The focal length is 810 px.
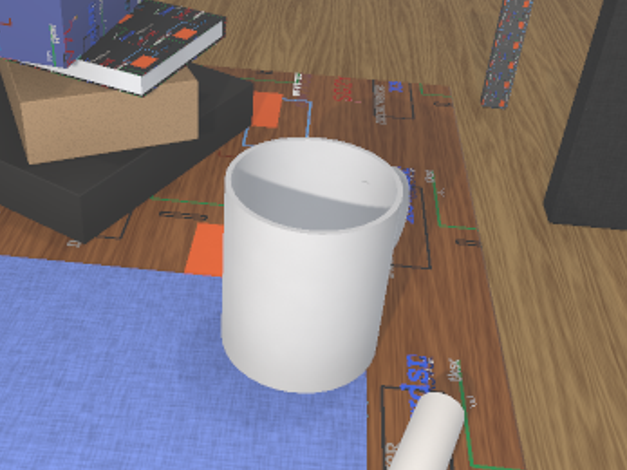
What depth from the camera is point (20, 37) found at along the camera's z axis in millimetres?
510

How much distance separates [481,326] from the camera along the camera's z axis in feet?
1.667

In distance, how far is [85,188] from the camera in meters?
0.520

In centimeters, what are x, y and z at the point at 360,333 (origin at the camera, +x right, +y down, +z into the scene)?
(2.4, 5.2, 43.7)

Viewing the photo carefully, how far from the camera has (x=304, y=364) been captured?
434mm

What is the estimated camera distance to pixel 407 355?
48.2 cm

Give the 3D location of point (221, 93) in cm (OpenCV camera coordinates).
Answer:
(-7.5, -11.4, 64.3)

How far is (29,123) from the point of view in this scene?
20.46 inches

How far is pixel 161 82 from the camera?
0.546 m

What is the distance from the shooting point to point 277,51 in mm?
2381

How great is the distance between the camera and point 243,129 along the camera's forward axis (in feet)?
2.217
